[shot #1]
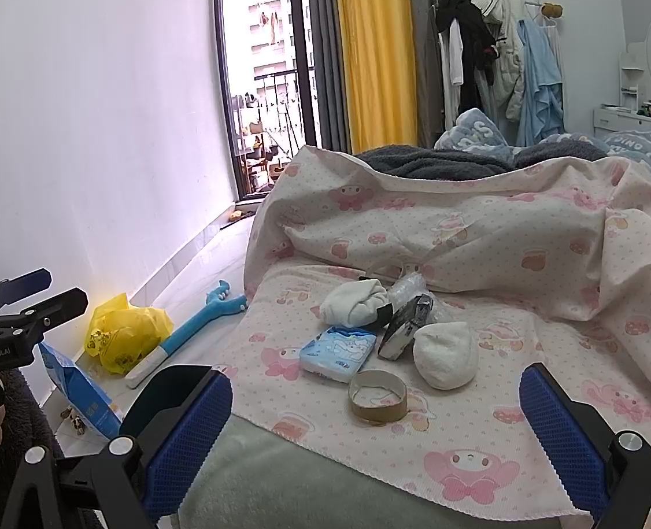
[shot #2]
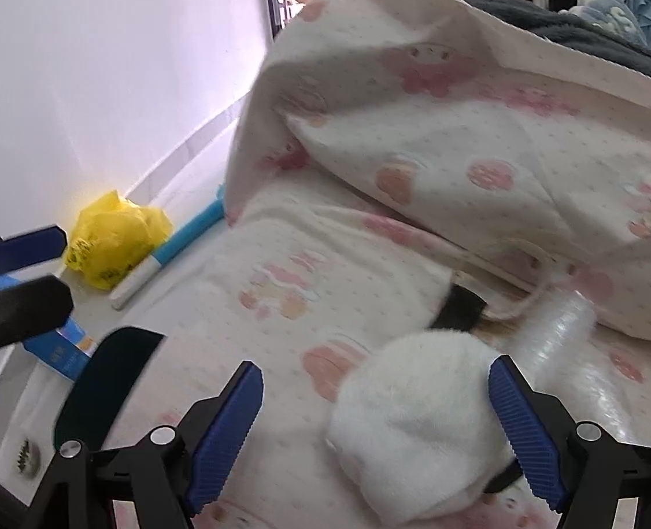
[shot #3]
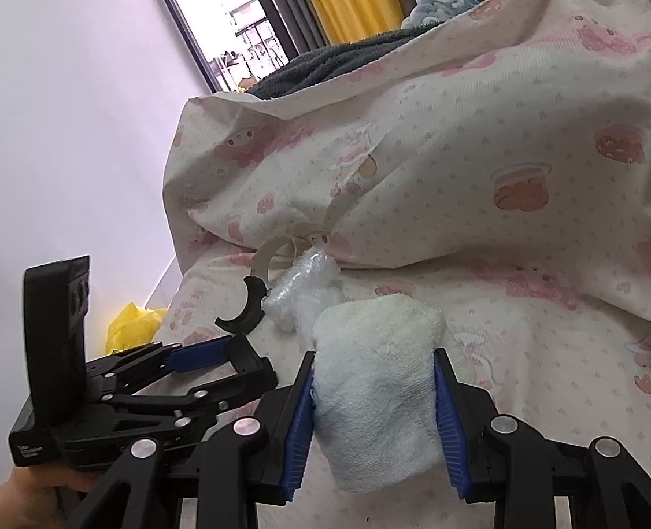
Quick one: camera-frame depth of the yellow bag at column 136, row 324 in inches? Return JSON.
{"answer_in": 42.9}
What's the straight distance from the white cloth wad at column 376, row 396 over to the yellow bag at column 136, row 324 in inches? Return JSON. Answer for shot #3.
{"answer_in": 47.6}
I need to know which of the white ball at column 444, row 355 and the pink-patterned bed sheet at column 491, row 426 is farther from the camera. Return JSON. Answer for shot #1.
{"answer": "white ball"}
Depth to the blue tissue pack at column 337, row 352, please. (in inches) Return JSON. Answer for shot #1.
{"answer_in": 13.2}
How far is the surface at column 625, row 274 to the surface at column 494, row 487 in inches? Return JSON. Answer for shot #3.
{"answer_in": 6.0}
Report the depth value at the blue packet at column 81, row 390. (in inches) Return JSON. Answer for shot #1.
{"answer_in": 26.9}
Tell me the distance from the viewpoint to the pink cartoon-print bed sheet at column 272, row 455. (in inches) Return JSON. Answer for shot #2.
{"answer_in": 5.3}
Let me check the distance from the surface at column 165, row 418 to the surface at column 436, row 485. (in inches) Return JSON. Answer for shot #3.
{"answer_in": 5.0}
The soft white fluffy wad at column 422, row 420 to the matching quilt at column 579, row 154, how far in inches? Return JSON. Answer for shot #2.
{"answer_in": 6.4}
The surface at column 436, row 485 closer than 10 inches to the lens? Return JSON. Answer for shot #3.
{"answer": true}
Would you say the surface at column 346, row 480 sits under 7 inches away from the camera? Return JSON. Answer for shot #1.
{"answer": false}
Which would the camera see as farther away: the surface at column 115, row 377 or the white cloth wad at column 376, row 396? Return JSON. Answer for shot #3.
{"answer": "surface at column 115, row 377"}
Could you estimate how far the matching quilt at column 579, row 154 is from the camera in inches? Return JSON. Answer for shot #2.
{"answer_in": 6.0}
